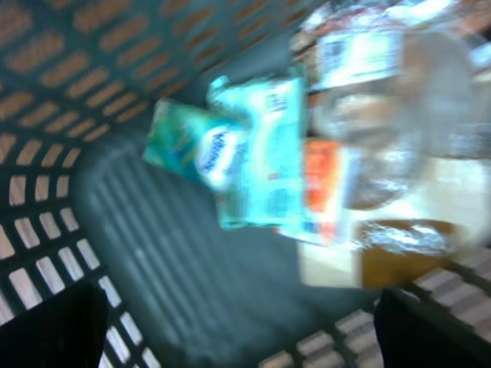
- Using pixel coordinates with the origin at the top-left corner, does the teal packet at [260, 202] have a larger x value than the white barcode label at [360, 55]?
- No.
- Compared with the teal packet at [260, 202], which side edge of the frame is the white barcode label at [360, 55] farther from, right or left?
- Left.
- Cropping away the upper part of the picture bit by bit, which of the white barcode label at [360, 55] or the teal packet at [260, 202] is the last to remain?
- The teal packet.
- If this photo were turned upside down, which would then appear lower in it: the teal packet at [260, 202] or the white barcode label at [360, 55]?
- The white barcode label.
